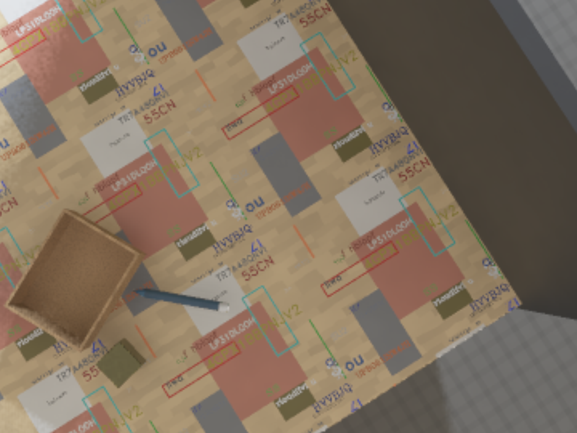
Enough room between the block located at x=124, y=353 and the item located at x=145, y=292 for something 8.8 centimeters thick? No
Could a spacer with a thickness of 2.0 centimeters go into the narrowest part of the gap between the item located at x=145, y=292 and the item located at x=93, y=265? No
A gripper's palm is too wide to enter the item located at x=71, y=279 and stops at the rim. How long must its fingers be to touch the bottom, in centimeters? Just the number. 6.2
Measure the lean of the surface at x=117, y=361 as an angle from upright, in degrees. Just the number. 90
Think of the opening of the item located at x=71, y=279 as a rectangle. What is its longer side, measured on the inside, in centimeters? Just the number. 14.2
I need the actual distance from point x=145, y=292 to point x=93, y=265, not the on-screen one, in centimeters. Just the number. 8.2
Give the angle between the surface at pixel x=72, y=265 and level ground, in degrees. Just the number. 0
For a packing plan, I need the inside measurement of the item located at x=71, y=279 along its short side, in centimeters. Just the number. 10.9
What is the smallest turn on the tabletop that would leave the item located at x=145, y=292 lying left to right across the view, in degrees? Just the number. 10
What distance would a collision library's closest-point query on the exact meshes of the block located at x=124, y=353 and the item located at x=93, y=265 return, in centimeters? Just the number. 2.4
